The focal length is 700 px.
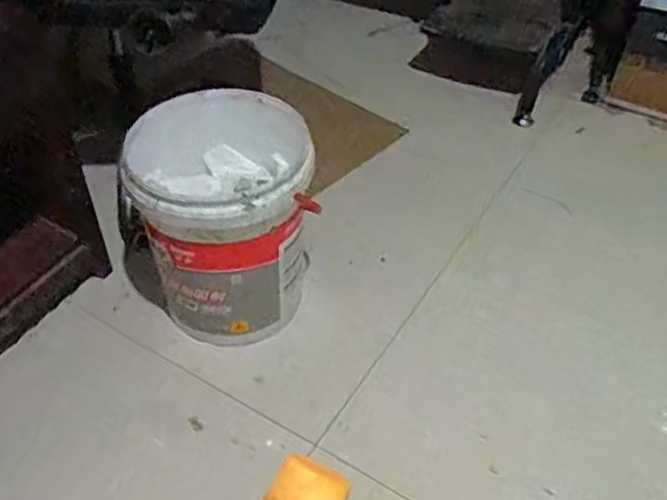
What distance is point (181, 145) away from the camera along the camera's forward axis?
123.2 centimetres

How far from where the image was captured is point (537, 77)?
190.3cm

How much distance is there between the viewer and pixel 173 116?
1188mm

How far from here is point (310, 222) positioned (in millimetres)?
1503

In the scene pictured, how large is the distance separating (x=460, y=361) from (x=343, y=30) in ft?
3.704

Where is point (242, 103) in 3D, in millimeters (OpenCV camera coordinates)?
(-168, -269, 1275)

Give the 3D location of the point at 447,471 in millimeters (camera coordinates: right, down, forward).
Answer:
(184, 362, 1151)

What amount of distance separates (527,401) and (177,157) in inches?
29.51

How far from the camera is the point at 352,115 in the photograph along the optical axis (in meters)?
2.144

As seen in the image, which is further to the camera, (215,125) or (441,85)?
(441,85)

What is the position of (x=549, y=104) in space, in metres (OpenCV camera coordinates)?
(0.562, -0.380, 1.927)

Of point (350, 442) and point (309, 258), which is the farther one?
point (309, 258)

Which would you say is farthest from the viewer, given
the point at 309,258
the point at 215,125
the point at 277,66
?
the point at 277,66

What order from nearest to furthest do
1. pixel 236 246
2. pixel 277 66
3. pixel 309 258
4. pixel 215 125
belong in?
pixel 236 246, pixel 215 125, pixel 309 258, pixel 277 66

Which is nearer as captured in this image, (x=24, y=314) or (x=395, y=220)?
(x=24, y=314)

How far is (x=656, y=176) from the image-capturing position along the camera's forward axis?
1.934m

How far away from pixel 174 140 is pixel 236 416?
49.8cm

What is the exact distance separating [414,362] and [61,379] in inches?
25.58

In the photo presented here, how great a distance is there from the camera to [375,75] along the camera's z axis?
2090 mm

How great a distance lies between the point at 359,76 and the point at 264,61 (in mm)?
285

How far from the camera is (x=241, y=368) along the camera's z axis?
1254mm

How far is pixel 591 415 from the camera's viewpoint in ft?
3.988

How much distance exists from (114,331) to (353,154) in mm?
1112
